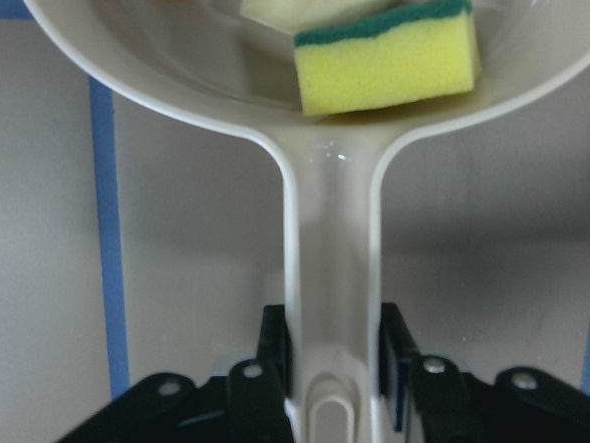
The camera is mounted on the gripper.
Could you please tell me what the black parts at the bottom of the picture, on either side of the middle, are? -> Gripper fingers
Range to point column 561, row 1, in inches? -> 6.8 in
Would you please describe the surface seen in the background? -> It is a plain grey surface marked with strips of blue tape.
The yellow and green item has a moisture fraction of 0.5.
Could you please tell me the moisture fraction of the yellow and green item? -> The yellow and green item has a moisture fraction of 0.5.
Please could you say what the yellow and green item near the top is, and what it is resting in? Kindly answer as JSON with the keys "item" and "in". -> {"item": "sponge", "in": "white ladle"}
